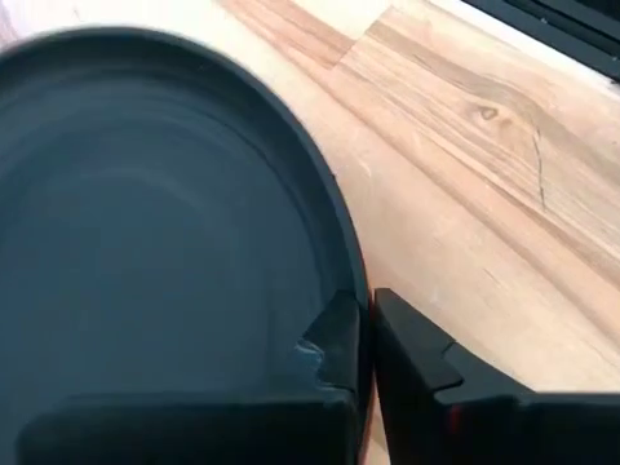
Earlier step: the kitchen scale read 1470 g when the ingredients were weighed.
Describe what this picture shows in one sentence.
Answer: A black gripper is at the rim of a large, dark, round dish on a light wooden surface.
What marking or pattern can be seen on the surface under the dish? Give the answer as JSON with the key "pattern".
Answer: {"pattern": "wood grain with a small knot"}
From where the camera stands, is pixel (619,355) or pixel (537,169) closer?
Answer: pixel (619,355)
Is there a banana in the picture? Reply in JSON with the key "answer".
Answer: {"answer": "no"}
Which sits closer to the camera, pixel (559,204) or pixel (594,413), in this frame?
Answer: pixel (594,413)
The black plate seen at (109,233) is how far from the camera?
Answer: ~14.6 cm
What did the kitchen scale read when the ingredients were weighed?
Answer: The kitchen scale read 1470 g.
